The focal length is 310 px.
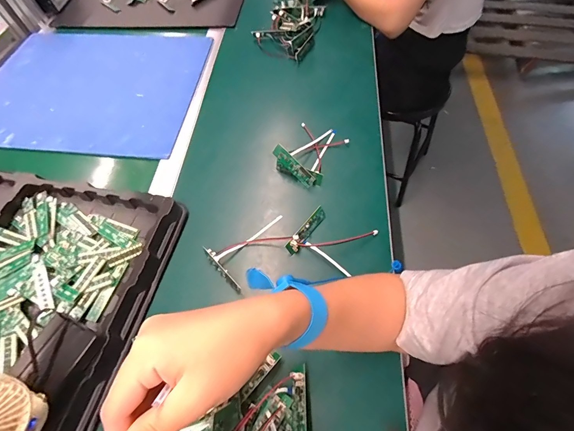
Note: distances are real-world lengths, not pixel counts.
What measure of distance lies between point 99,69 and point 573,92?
84.72 inches

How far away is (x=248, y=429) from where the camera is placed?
0.336 metres

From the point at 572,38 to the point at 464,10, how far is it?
1424 mm

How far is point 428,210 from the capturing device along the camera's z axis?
1.478m

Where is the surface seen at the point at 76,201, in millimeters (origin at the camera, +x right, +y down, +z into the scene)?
(-340, -23, 501)

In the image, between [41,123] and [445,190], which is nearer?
[41,123]

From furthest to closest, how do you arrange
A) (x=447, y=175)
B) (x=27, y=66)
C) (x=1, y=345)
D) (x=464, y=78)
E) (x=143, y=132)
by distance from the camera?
1. (x=464, y=78)
2. (x=447, y=175)
3. (x=27, y=66)
4. (x=143, y=132)
5. (x=1, y=345)

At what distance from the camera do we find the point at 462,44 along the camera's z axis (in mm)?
875

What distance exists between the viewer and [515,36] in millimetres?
1601

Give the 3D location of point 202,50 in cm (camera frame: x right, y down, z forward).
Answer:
(-19.1, -37.3, 69.8)

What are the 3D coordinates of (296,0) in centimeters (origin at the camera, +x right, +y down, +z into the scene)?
(2.4, -54.5, 78.3)

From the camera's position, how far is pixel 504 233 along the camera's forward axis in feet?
4.676

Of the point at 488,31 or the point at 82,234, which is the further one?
the point at 488,31

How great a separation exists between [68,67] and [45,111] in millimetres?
130

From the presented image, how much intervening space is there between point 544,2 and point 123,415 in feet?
8.589

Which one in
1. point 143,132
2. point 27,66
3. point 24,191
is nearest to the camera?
point 24,191

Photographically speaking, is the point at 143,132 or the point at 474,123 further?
the point at 474,123

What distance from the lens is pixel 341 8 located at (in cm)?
75.1

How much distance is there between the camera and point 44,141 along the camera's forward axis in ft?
1.913

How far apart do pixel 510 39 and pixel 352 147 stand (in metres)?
1.691

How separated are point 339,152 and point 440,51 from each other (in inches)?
24.00

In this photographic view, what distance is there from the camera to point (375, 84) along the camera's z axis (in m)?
0.618

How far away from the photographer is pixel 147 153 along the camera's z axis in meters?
0.556
